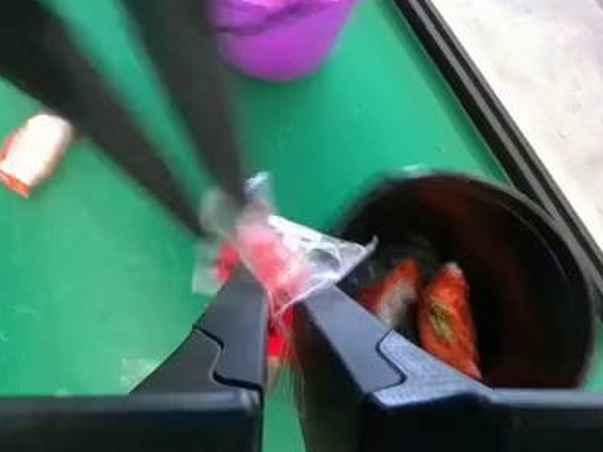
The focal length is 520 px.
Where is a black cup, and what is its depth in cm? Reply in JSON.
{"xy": [485, 227], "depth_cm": 32.1}
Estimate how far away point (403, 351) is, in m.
0.068
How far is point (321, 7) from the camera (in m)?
0.311
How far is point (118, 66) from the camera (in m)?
0.456
